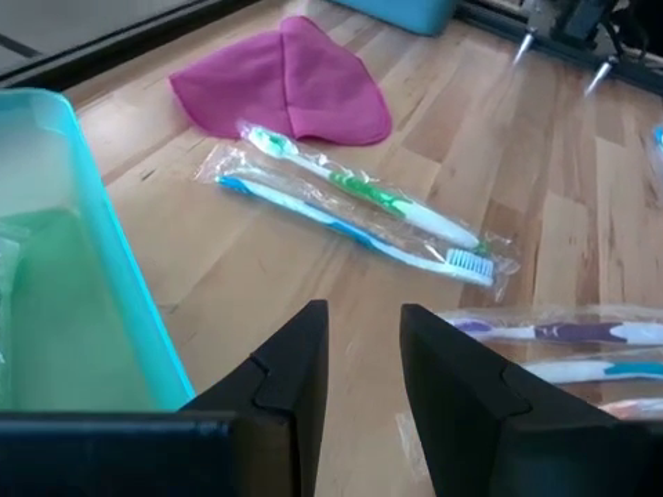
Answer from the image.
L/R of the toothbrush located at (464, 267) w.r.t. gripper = right
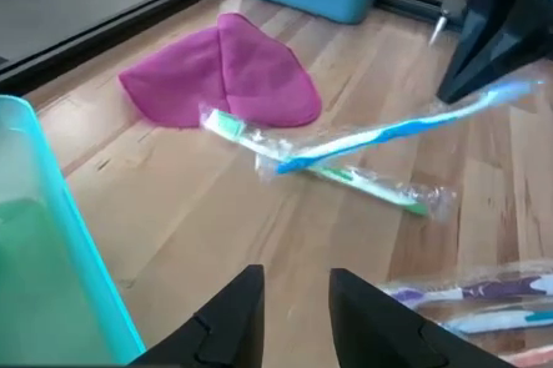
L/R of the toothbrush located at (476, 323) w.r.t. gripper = right
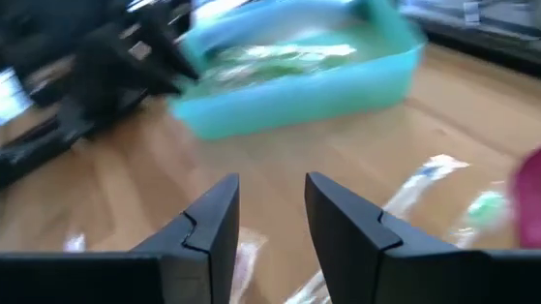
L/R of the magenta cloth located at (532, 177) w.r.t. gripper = right
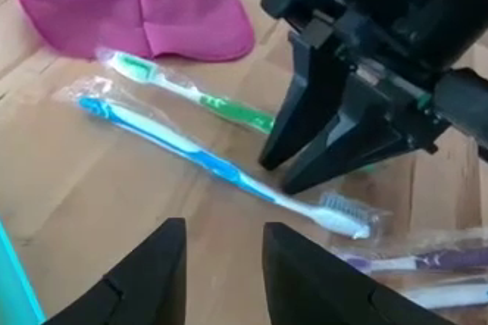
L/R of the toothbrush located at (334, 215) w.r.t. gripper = right
